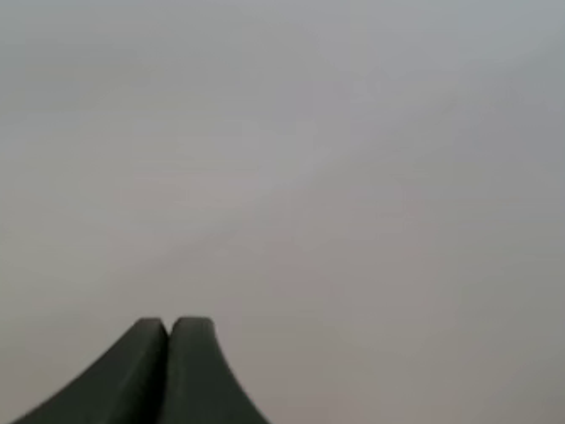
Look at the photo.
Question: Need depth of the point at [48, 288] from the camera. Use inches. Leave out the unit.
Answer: 15.8

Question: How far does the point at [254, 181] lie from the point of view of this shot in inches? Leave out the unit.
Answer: 13.8

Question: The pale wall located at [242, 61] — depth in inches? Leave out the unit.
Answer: 11.8

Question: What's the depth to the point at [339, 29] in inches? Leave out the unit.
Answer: 11.5

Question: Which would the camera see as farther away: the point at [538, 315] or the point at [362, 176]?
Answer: point at [538, 315]

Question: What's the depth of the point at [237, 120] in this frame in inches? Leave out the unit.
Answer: 12.7

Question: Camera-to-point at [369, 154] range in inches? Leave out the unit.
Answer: 13.4

